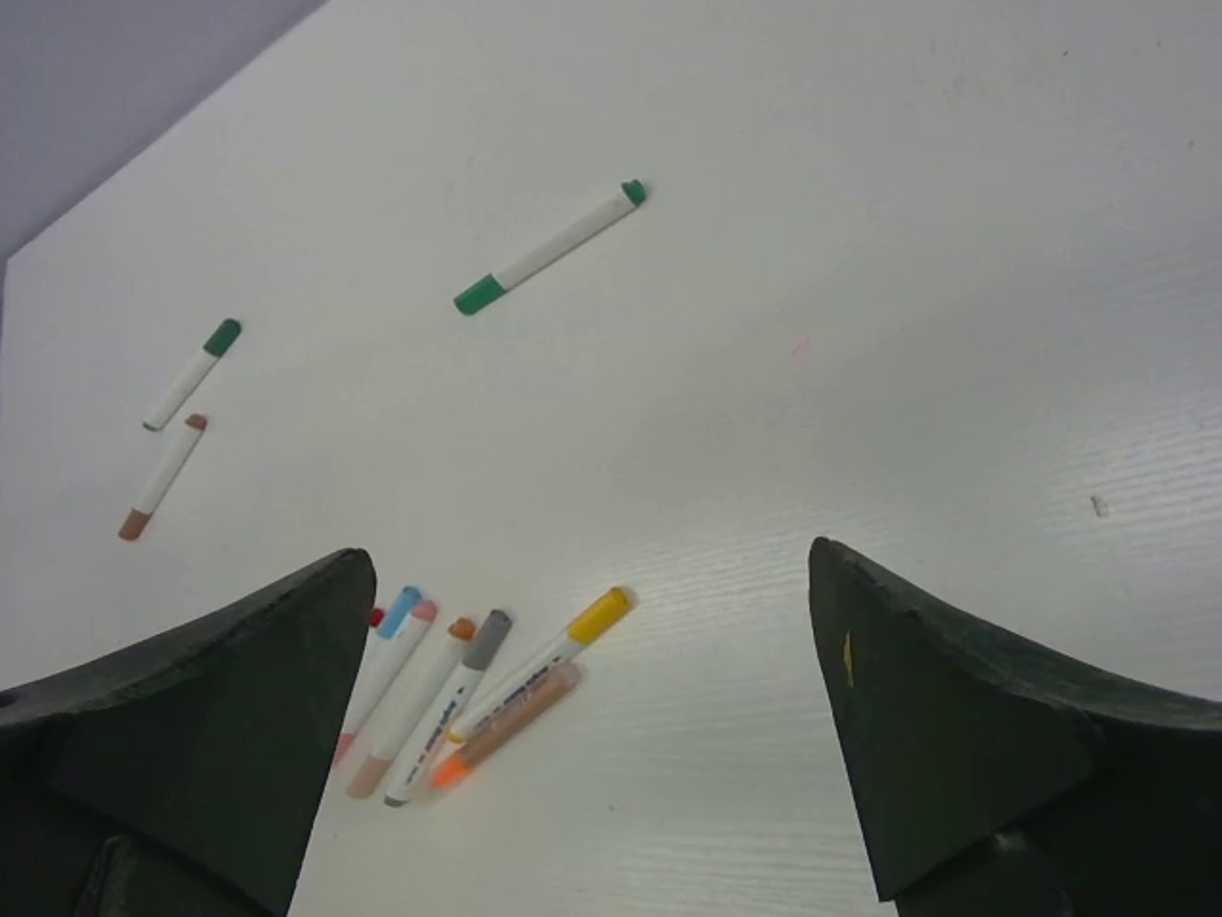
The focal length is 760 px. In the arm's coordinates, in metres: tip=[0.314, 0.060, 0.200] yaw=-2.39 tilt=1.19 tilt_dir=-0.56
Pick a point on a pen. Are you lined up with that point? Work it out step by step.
Pen: at (613, 602)
Where the gripper would land if lowered straight down: (845, 603)
Error right in the picture ~ -0.101 m
Error up in the picture ~ 0.004 m
Picture right, in the arm's axes = (cos(yaw), sin(yaw)) = (cos(-2.39), sin(-2.39)) = (-0.731, -0.683)
Picture up, in the arm's axes = (-sin(yaw), cos(yaw)) = (0.683, -0.731)
Move = error right * picture right + error up * picture up = -0.101 * (-0.731, -0.683) + 0.004 * (0.683, -0.731) = (0.077, 0.066) m
New position = tip + move = (0.314, 0.060) + (0.077, 0.066) = (0.391, 0.126) m
Length of the move = sqrt(0.077**2 + 0.066**2) = 0.101 m
Lined up (within 0.02 m)? 0.101 >= 0.02, so no
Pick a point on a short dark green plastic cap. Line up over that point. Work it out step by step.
Short dark green plastic cap: at (485, 291)
Where the gripper would land if lowered straight down: (845, 603)
Error right in the picture ~ -0.175 m
Error up in the picture ~ 0.173 m
Picture right, in the arm's axes = (cos(yaw), sin(yaw)) = (cos(-2.39), sin(-2.39)) = (-0.731, -0.683)
Picture up, in the arm's axes = (-sin(yaw), cos(yaw)) = (0.683, -0.731)
Move = error right * picture right + error up * picture up = -0.175 * (-0.731, -0.683) + 0.173 * (0.683, -0.731) = (0.246, -0.007) m
New position = tip + move = (0.314, 0.060) + (0.246, -0.007) = (0.560, 0.053) m
Length of the move = sqrt(0.246**2 + (-0.007)**2) = 0.246 m
Lined up already (within 0.02 m)? 0.246 >= 0.02, so no
